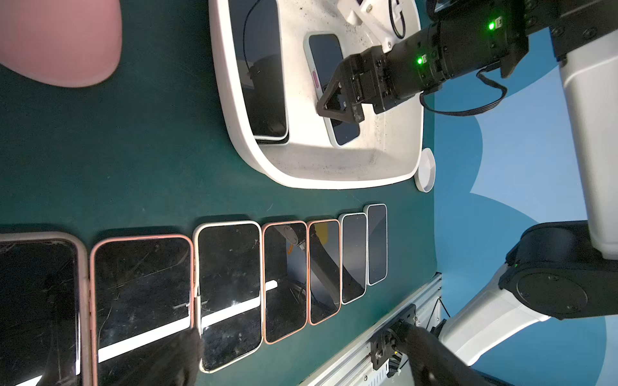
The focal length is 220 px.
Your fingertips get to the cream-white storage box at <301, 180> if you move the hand 4 mm to the left, 13 mm up and 136 mm forward.
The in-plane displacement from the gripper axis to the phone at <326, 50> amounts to 31 mm to the right and 135 mm up.
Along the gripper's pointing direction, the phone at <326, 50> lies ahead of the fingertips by 321 mm.
